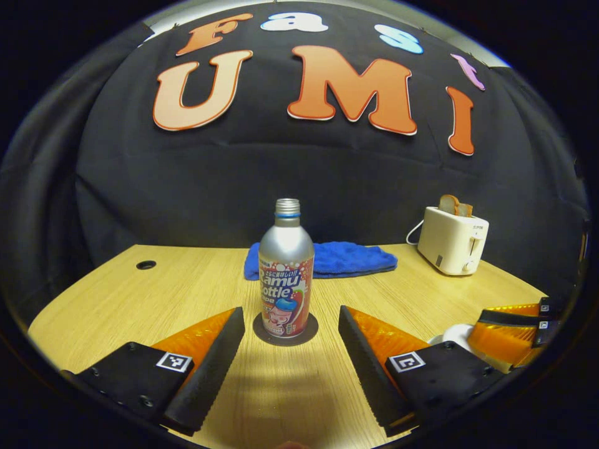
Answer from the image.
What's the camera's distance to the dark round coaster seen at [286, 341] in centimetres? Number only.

20.3

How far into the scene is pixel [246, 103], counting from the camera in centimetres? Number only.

37.8

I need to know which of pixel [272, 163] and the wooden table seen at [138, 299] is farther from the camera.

pixel [272, 163]

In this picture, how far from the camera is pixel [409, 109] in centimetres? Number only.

40.6

